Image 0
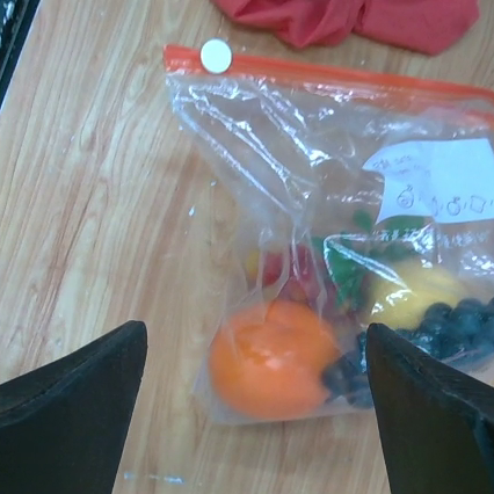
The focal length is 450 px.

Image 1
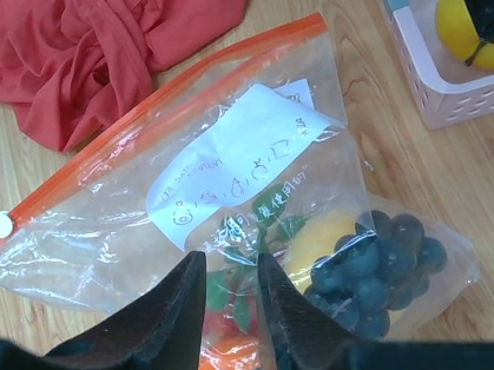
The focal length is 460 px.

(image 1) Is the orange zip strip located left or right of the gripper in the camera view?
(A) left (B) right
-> (A) left
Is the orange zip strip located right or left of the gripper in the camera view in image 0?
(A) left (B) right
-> (B) right
